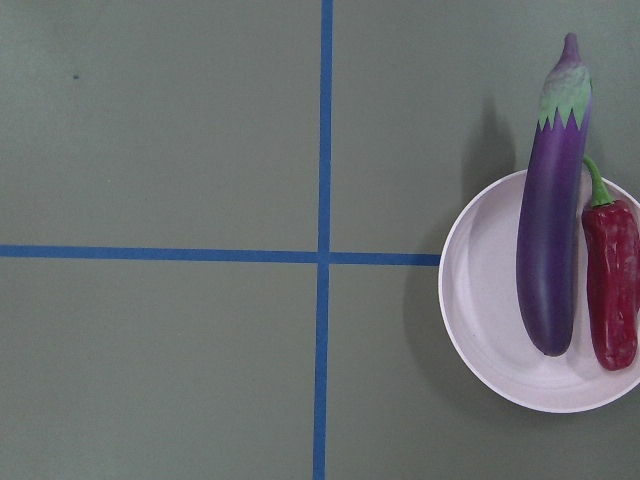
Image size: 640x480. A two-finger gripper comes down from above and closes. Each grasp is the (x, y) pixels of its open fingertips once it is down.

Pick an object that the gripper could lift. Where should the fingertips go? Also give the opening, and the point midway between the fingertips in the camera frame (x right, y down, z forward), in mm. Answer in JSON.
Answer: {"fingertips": [[504, 199], [579, 199]], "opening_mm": 62, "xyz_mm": [182, -35, 381]}

